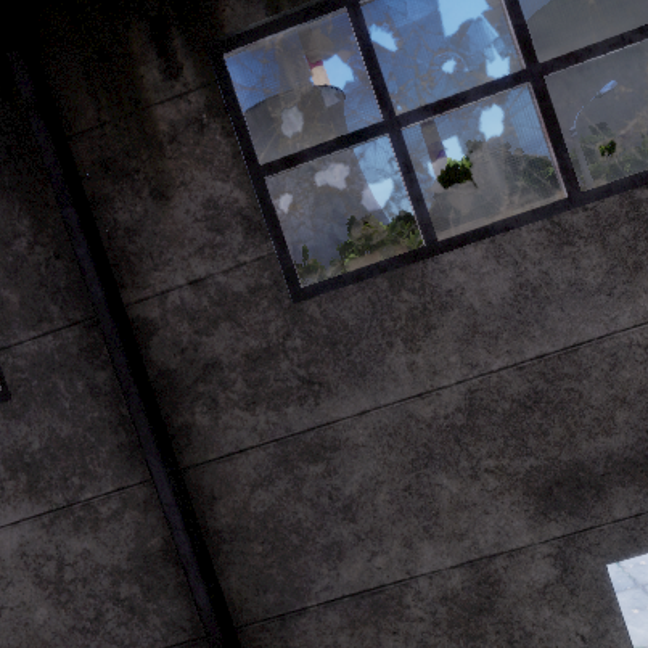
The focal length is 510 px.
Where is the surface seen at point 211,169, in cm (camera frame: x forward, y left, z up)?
(392, 87, 119)

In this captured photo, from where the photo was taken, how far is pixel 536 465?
154 inches

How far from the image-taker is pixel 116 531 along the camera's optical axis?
4.13 metres

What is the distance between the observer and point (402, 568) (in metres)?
4.01

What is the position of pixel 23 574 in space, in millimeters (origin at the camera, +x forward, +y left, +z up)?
(4198, 2458, -2047)

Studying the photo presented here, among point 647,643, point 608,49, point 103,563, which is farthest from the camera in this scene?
point 647,643

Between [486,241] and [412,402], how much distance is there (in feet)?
4.34

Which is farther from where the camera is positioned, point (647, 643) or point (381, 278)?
point (647, 643)

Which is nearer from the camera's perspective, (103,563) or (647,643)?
(103,563)

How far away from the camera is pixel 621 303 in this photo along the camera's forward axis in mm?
3798

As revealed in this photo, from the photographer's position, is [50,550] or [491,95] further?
[50,550]

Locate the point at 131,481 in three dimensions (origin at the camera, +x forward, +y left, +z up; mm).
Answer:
(4098, 1540, -1255)

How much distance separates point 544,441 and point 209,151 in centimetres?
335

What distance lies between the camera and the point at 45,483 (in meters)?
4.14

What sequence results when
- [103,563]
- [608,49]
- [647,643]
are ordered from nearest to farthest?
[608,49] < [103,563] < [647,643]

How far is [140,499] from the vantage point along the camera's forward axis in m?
4.10

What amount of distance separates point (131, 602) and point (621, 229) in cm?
475

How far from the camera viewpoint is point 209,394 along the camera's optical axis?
13.2ft

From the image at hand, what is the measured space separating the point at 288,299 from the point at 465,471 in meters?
1.87

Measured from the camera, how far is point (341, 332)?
393 centimetres

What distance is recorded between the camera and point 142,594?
414 cm

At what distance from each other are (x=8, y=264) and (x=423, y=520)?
12.6ft

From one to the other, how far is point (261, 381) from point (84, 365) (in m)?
1.42
